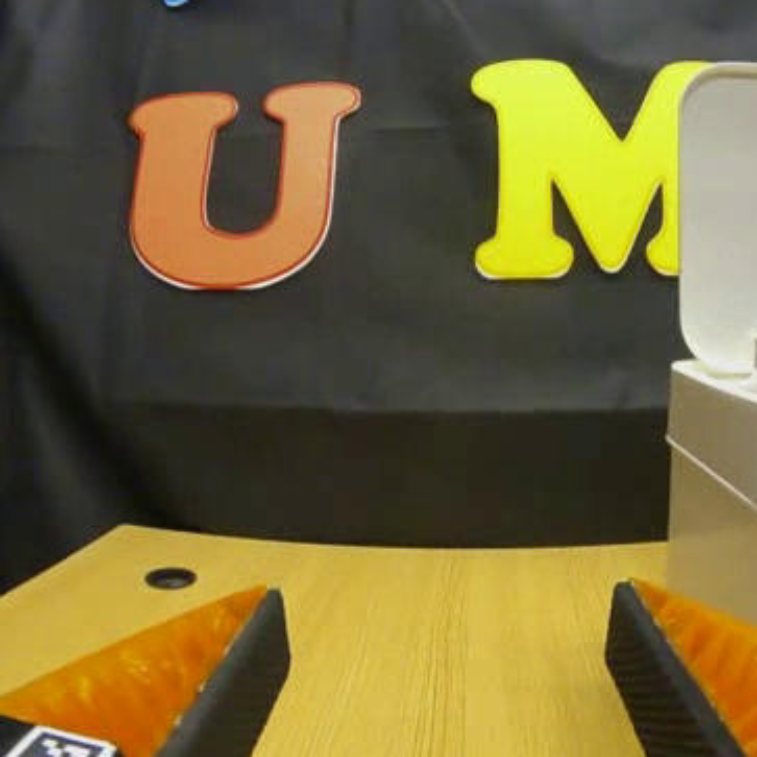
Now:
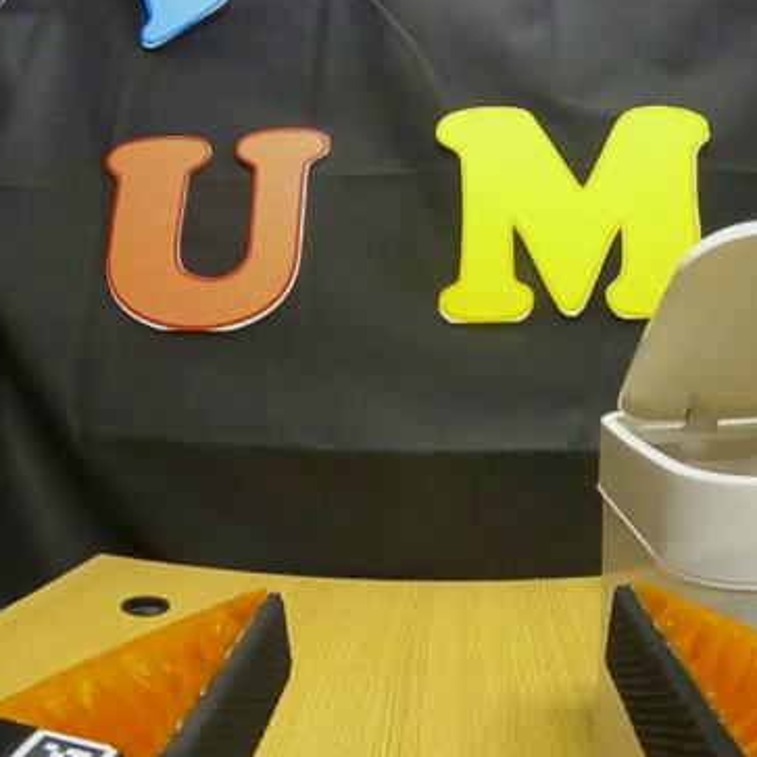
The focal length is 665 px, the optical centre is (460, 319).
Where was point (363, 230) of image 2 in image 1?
[396, 184]
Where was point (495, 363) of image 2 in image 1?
[533, 321]
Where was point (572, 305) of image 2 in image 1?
[612, 261]
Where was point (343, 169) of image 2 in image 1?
[374, 123]
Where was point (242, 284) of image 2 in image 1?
[271, 241]
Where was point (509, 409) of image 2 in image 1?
[549, 368]
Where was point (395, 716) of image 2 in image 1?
[437, 690]
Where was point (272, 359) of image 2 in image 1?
[301, 318]
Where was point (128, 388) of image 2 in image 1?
[152, 351]
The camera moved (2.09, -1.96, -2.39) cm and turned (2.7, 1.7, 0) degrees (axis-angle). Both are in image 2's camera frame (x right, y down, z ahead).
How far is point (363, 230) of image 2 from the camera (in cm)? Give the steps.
Match in image 1: (396, 184)
Lens distortion: too large to triangulate
Estimated depth ≈ 78.7 cm
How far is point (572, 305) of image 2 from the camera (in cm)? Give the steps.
Match in image 1: (612, 261)
Lens distortion: too large to triangulate
Estimated depth ≈ 78.2 cm
